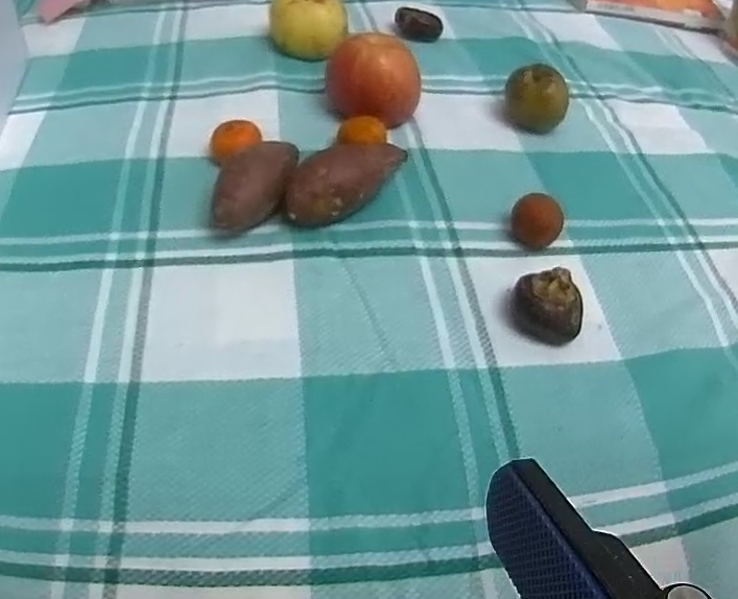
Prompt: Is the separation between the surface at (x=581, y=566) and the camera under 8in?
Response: Yes

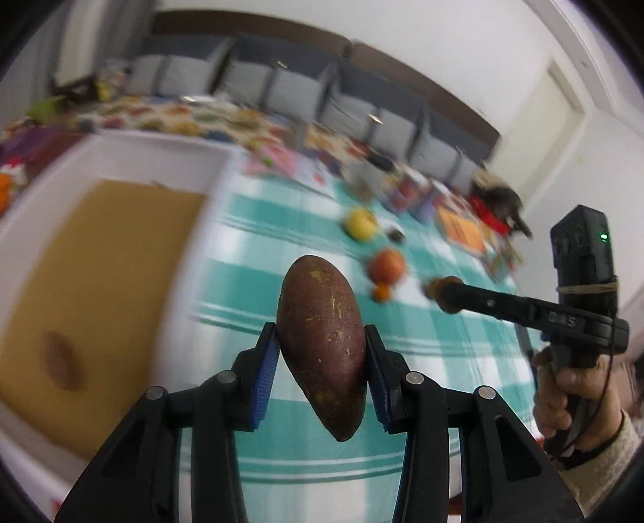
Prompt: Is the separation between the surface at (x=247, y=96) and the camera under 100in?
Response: Yes

